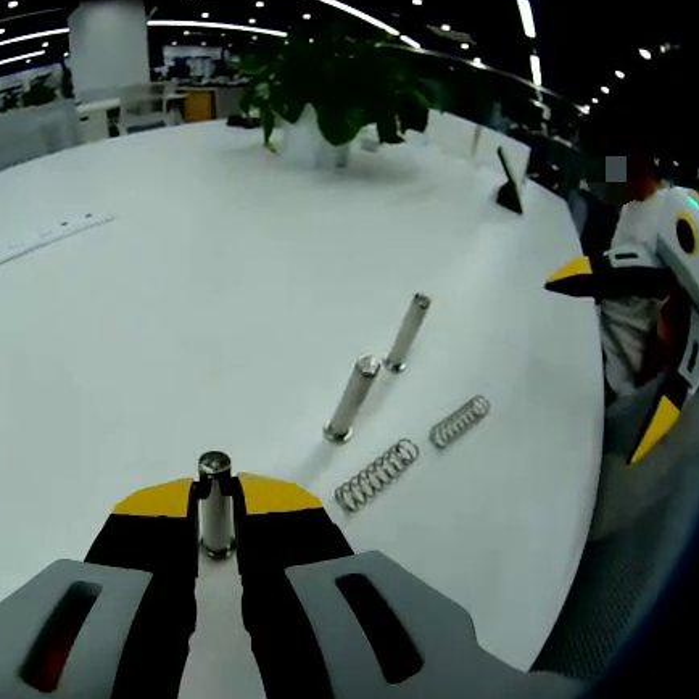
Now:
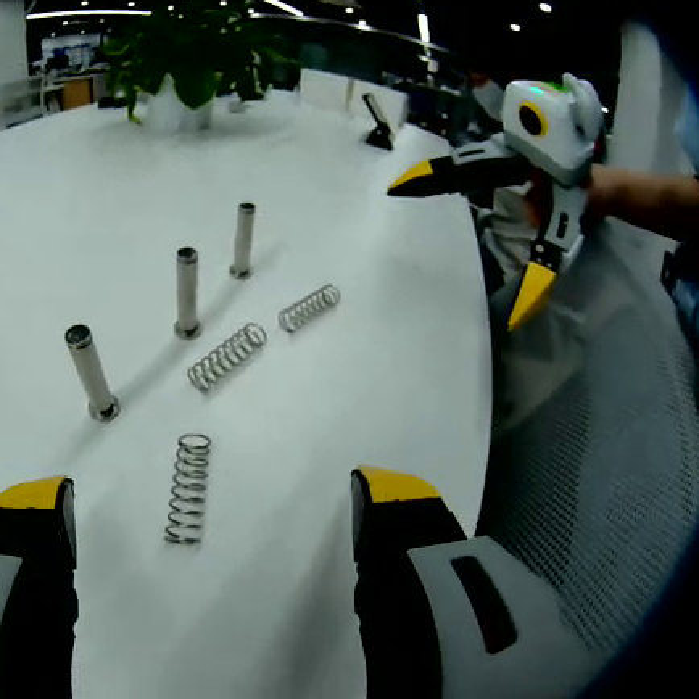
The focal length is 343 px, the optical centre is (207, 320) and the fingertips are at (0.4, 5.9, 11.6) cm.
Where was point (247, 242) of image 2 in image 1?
[411, 337]
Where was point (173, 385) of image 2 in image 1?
[316, 498]
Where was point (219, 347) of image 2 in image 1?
[371, 464]
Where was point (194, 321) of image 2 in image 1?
[348, 425]
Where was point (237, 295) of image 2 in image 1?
[389, 393]
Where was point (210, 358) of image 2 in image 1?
[361, 477]
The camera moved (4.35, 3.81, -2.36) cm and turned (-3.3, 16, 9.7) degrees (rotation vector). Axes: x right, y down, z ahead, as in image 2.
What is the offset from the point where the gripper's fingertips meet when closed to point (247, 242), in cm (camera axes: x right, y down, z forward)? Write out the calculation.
In image 1: (411, 337)
Lens distortion: significant, but it mostly cancels in the depth
With the camera's turn undone = (411, 337) rotated by (3.3, -16, -9.7) degrees = (296, 293)
Parallax in y = 293 - 242 = 51 px
Pixels from centre = 293 - 320 = -27 px
Depth = (focal length × move down - pixels from centre × move ahead) / parallax = (343 × 3.81 - (-27) × (-2.36)) / 51 = (1306.83 - 63.72) / 51 = 1243.11 / 51 = 24.4 cm
Right of the camera = (x - centre x) × depth / focal length = (247 - 207) × 24.4 / 343 = 2.8 cm
Down from the camera = (y - centre y) × depth / focal length = (242 - 320) × 24.4 / 343 = -5.5 cm
Offset = (right, down, depth) - fingertips = (2.8, -5.5, 24.4) - (0.4, 5.9, 11.6) = (2.4, -11.4, 12.8) cm
Between the fingers? no
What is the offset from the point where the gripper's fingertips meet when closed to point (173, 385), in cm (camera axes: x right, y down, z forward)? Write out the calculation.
In image 1: (316, 498)
Lens distortion: too large to triangulate
Depth ≈ 19.1 cm
Right of the camera = (x - centre x) × depth / focal length = (173 - 207) × 19.1 / 343 = -1.9 cm
Down from the camera = (y - centre y) × depth / focal length = (385 - 320) × 19.1 / 343 = 3.6 cm
Offset = (right, down, depth) - fingertips = (-1.9, 3.6, 19.1) - (0.4, 5.9, 11.6) = (-2.3, -2.3, 7.5) cm
Between the fingers? no
